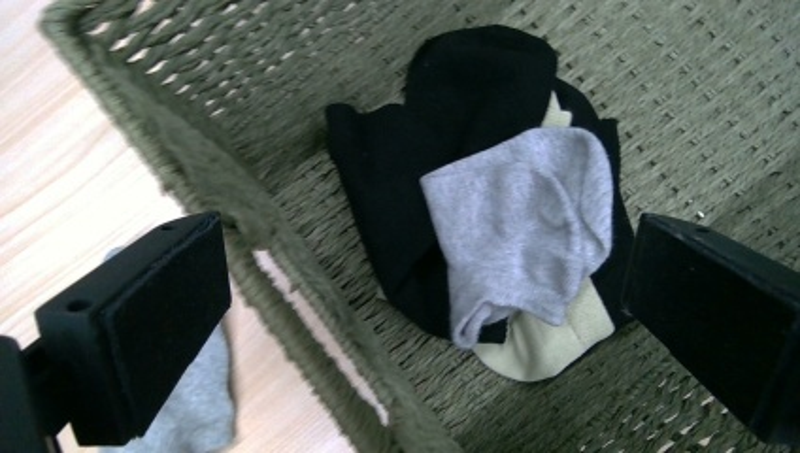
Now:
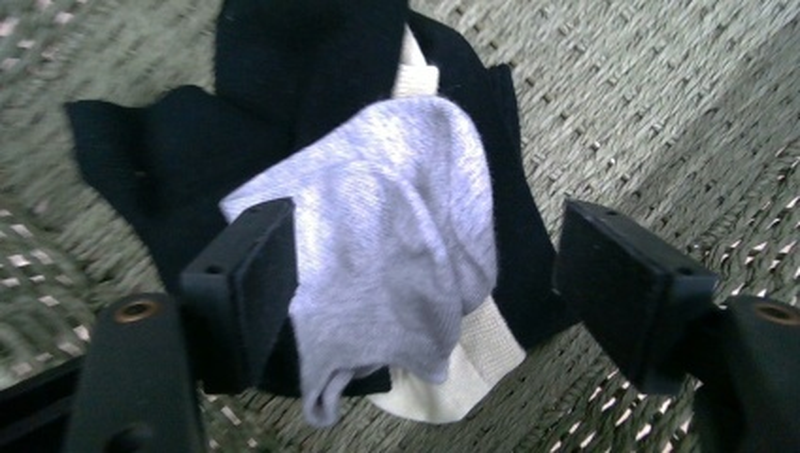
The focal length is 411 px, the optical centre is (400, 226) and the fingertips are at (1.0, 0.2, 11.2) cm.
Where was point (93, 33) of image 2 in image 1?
[323, 64]
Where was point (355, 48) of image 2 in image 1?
[519, 93]
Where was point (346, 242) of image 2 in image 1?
[503, 216]
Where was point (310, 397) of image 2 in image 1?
[460, 322]
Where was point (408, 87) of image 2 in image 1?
[549, 123]
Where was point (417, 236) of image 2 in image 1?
[560, 214]
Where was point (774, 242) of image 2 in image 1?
out of view
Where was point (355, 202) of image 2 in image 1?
[515, 189]
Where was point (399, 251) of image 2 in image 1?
[537, 229]
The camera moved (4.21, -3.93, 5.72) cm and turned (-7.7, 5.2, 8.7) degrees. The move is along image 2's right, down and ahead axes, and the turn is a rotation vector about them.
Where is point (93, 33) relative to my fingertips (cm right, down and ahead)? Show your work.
Same point in image 1: (323, 64)
Lens distortion: small
With the camera's turn undone = (323, 64) rotated by (7.7, -5.2, -8.7) degrees = (247, 9)
Shift in x = 247 - 93 = 154 px
Pixels from centre = 247 - 400 = -153 px
Depth = (focal length * move right - pixels from centre * move ahead) / shift = (411 * 4.21 - (-153) * 5.72) / 154 = (1730.31 - (-875.16)) / 154 = 2605.47 / 154 = 16.9 cm
Right of the camera ~ -12.8 cm
Down from the camera ~ -8.1 cm
Offset = (right, down, depth) - fingertips = (-12.8, -8.1, 16.9) - (1.0, 0.2, 11.2) = (-13.8, -8.3, 5.7) cm
Would the fingertips close on that exact spot? no
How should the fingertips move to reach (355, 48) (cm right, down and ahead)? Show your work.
Same point in image 1: (519, 93)
Lens distortion: small
With the camera's turn undone = (519, 93) rotated by (7.7, -5.2, -8.7) degrees = (459, 18)
Shift in x = 459 - 355 = 104 px
Pixels from centre = 459 - 400 = 59 px
Depth = (focal length * move right - pixels from centre * move ahead) / shift = (411 * 4.21 - 59 * 5.72) / 104 = (1730.31 - 337.48) / 104 = 1392.83 / 104 = 13.4 cm
Right of the camera = (x - centre x) * depth / focal length = (355 - 400) * 13.4 / 411 = -1.5 cm
Down from the camera = (y - centre y) * depth / focal length = (48 - 226) * 13.4 / 411 = -5.8 cm
Offset = (right, down, depth) - fingertips = (-1.5, -5.8, 13.4) - (1.0, 0.2, 11.2) = (-2.5, -6.0, 2.2) cm
Would the fingertips close on that exact spot? no
